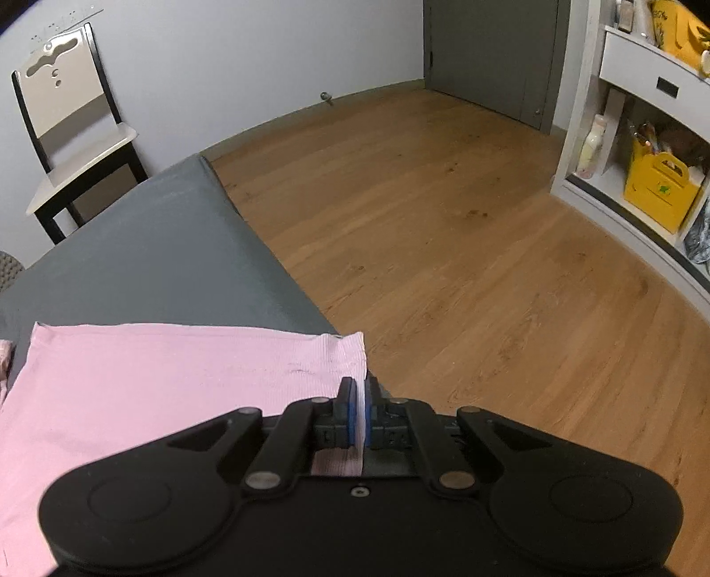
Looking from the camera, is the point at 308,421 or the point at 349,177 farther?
the point at 349,177

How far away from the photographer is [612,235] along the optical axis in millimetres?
922

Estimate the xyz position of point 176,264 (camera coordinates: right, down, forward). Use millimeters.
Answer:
(-133, -32, 210)

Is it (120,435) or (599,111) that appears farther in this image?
(599,111)

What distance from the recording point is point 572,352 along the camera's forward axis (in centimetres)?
69.1

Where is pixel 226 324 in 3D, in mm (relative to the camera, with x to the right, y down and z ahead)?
(-79, 10, 183)

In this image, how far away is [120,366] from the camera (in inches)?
6.18

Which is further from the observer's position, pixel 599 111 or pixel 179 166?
pixel 599 111

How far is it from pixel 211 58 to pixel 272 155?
561 mm

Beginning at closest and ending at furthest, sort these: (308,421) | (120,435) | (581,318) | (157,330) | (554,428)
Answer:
(308,421), (120,435), (157,330), (554,428), (581,318)

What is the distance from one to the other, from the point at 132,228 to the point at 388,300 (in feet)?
2.082

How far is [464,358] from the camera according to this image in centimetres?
70.5

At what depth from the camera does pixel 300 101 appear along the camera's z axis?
4.682ft

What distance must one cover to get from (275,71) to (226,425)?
1669 millimetres

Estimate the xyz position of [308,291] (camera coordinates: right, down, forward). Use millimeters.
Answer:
(-136, -43, 842)

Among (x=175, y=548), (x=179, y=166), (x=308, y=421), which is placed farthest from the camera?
(x=179, y=166)

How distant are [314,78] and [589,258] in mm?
1483

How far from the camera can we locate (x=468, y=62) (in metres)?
1.385

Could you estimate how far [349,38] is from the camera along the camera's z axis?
1.294m

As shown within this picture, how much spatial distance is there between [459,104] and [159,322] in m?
2.010

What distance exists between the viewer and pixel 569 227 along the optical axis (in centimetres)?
95.0

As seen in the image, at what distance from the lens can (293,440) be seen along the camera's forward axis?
0.071 meters

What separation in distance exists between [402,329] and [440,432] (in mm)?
689
